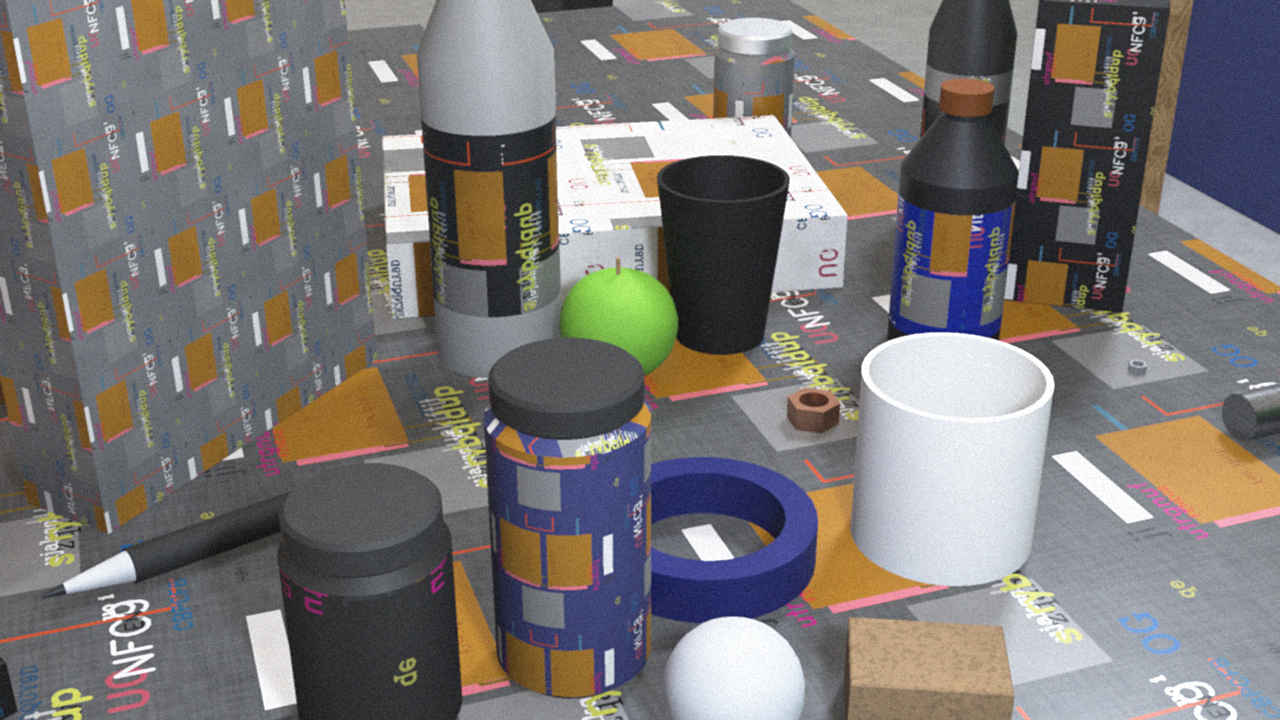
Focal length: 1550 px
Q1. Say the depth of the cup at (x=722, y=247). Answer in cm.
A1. Measured from the camera, the cup at (x=722, y=247) is 89.7 cm away.

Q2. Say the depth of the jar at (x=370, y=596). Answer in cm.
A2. Measured from the camera, the jar at (x=370, y=596) is 58.0 cm away.

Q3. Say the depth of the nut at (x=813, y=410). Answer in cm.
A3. Measured from the camera, the nut at (x=813, y=410) is 85.0 cm away.

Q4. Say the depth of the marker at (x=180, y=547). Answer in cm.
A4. Measured from the camera, the marker at (x=180, y=547) is 73.3 cm away.

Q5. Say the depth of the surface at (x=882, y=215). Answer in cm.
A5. Measured from the camera, the surface at (x=882, y=215) is 113.6 cm away.

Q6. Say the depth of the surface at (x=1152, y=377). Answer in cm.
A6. Measured from the camera, the surface at (x=1152, y=377) is 91.2 cm away.

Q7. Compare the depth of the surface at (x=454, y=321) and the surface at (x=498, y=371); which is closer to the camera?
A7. From the camera's viewpoint, the closer of the surface at (x=454, y=321) and the surface at (x=498, y=371) is the surface at (x=498, y=371).

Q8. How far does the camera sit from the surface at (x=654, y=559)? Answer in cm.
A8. The distance from the camera to the surface at (x=654, y=559) is 70.6 cm.

